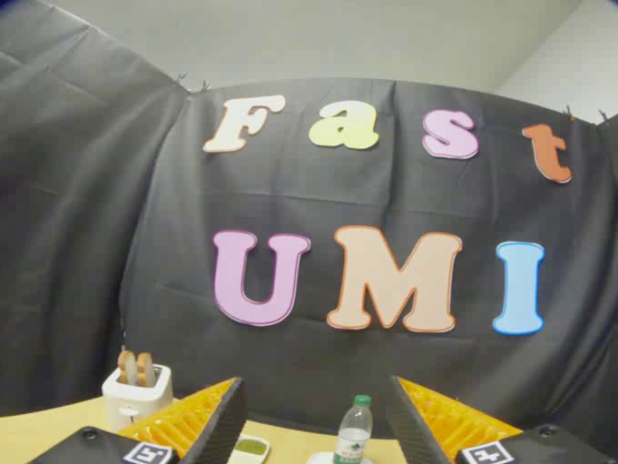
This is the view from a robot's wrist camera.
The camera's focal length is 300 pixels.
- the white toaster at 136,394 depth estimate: 40.4 cm
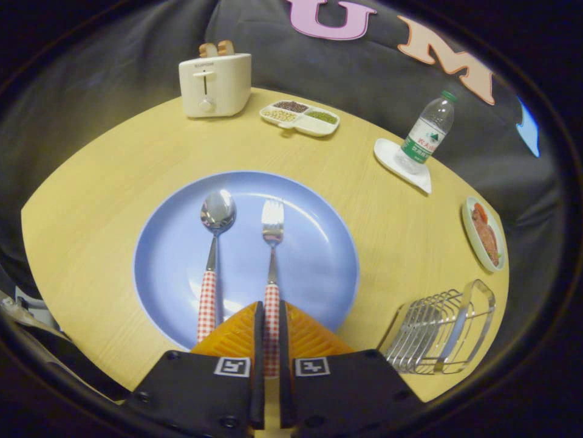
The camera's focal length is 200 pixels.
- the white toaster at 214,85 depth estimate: 26.7 cm
